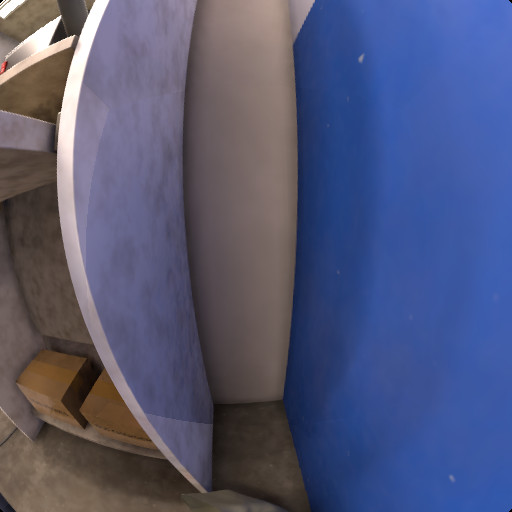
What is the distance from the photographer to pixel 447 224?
93 mm

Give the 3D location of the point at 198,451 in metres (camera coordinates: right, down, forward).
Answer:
(-0.109, 0.371, 0.283)

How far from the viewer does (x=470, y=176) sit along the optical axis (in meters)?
0.07

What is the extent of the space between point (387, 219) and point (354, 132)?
0.10 metres

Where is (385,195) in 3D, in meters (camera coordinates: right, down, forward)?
(0.108, -0.050, 0.153)

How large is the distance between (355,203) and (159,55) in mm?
297

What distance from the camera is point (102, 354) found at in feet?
0.40

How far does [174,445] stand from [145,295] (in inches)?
8.01

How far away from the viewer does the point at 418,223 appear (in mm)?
119

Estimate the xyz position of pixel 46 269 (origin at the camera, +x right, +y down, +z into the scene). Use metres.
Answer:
(-0.532, 0.034, 0.367)

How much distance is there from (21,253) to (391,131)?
2.581ft

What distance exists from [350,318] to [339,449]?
197mm

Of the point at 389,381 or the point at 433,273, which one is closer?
the point at 433,273

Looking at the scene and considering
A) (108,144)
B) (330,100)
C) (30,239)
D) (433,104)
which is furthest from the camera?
(30,239)

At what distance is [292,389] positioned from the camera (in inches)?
18.36

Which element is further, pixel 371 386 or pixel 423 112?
pixel 371 386

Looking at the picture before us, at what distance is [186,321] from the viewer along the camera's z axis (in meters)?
0.37

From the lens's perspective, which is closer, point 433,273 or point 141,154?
point 433,273

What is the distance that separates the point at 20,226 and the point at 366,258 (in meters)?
0.74

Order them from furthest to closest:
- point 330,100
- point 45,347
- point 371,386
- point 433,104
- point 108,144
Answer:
point 45,347 > point 330,100 > point 371,386 > point 108,144 > point 433,104

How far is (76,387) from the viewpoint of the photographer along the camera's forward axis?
349mm

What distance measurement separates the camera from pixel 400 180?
0.434ft

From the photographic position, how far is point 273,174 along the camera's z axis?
0.39m
